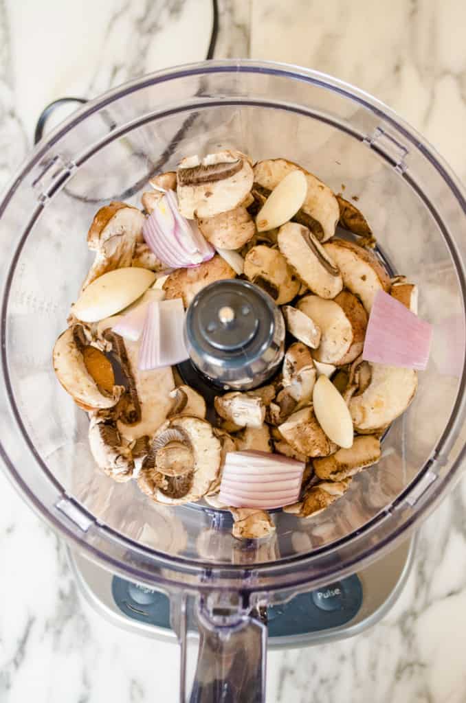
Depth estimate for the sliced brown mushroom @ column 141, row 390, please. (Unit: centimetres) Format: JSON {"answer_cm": 51.2}
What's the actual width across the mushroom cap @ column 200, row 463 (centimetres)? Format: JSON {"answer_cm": 4.4}
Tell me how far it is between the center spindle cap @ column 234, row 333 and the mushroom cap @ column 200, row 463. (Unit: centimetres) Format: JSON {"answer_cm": 6.5}
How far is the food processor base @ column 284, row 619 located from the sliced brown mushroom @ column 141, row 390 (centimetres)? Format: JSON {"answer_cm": 14.4}
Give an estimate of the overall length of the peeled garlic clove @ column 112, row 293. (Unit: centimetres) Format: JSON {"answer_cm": 4.3}
